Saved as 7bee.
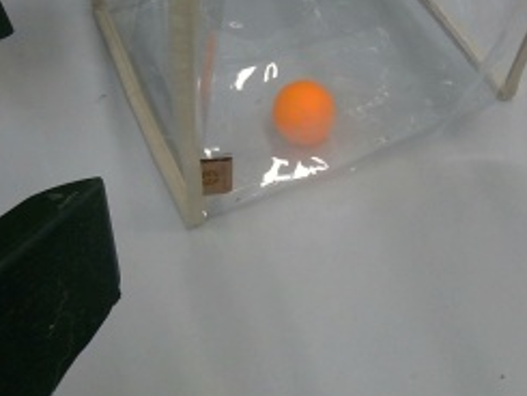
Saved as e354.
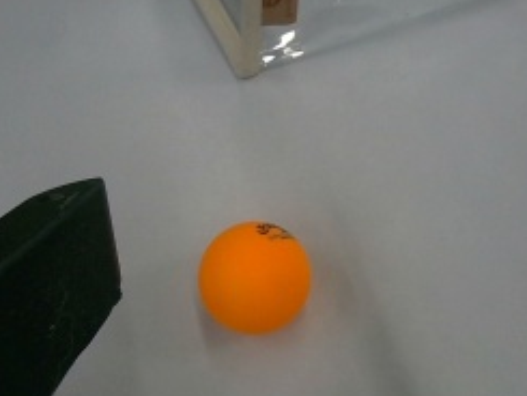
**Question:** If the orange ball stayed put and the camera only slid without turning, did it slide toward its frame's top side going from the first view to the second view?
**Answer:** yes

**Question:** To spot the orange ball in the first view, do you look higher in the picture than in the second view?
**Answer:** yes

